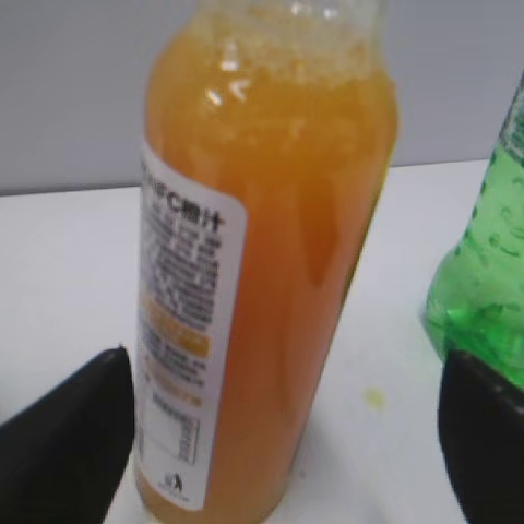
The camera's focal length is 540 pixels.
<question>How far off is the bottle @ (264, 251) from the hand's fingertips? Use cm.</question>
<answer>3.9 centimetres</answer>
